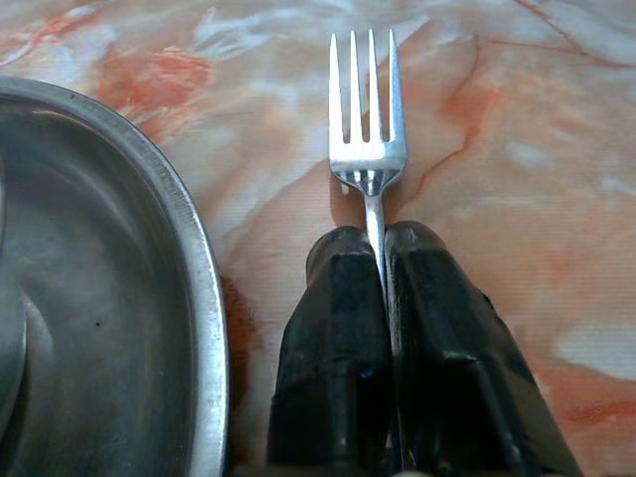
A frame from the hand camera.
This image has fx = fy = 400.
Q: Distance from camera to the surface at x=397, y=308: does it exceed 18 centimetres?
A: No.
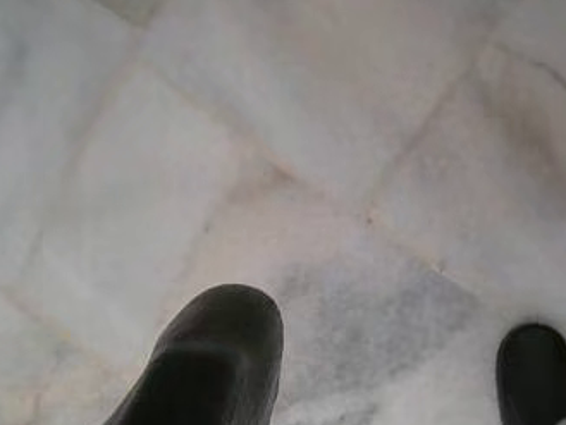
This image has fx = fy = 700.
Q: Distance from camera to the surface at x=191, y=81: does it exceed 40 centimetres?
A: Yes.
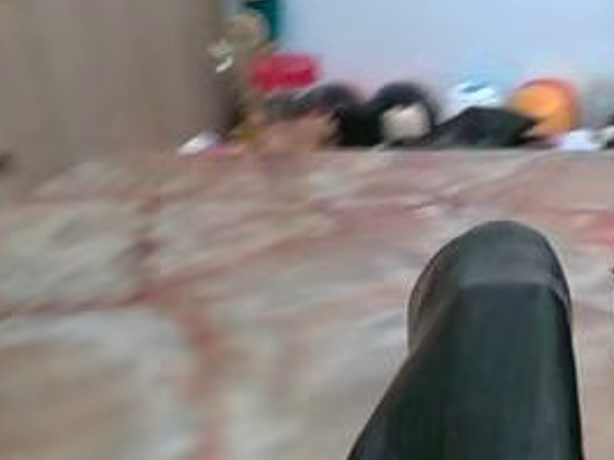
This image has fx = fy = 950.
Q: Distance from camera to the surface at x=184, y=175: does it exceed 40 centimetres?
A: Yes.
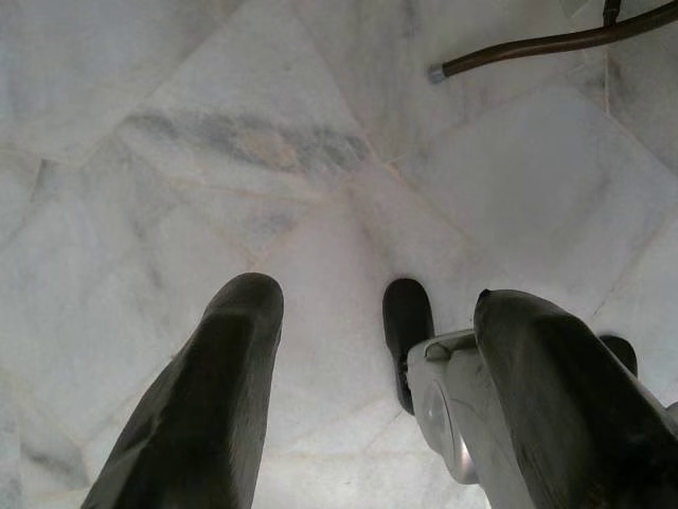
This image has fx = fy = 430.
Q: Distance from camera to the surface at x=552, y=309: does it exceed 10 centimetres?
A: No.
